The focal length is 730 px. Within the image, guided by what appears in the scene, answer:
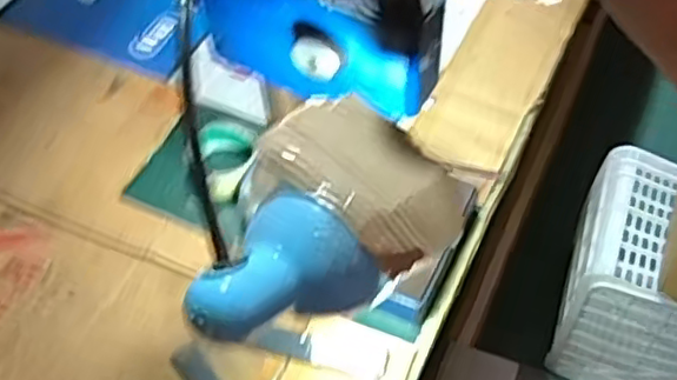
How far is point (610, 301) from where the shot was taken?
3.909ft

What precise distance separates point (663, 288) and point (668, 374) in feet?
0.923

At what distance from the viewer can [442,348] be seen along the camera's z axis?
1.498m

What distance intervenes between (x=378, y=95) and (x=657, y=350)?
884mm

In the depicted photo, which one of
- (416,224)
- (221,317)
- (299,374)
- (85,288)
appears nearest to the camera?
(221,317)

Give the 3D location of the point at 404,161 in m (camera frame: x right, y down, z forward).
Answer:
(0.052, -0.022, 0.558)

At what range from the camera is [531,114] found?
3.194 ft

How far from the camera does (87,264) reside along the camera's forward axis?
887 millimetres

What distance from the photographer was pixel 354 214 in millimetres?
524

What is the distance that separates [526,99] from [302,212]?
55.4cm

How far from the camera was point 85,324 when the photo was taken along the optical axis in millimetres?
846

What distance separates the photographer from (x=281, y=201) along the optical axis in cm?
52.9

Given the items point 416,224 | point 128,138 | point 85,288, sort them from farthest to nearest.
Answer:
point 128,138
point 85,288
point 416,224

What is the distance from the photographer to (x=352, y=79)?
62.3 cm

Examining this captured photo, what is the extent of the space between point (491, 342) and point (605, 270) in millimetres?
437

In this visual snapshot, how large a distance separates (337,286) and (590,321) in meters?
0.889

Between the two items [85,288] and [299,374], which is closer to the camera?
[299,374]

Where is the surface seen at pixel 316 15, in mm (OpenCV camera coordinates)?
(-14, -135, 584)

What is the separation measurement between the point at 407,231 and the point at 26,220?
553mm

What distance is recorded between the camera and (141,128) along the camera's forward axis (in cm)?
96.6

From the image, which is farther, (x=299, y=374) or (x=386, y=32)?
(x=299, y=374)

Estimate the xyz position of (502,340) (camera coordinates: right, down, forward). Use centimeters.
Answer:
(35.5, 32.8, 153.6)

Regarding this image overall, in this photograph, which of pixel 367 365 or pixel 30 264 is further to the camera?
pixel 30 264
